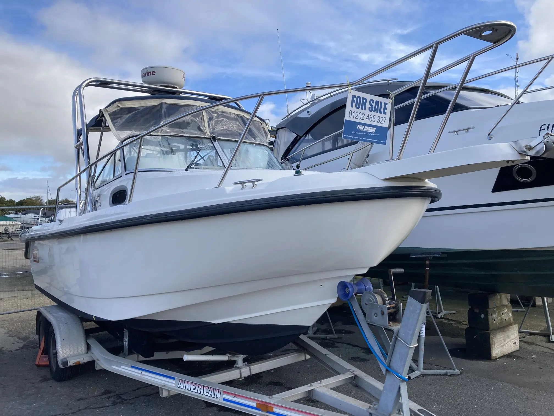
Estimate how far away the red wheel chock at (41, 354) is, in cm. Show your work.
Edge pixels: (43, 337), (43, 366)
True size: about 28.9 cm
Size in the image = 366 - 337 = 29 px
Focal length: about 420 px
Depth = focal length * true size / size in the image = 420 * 28.9 / 29 = 418.6 cm
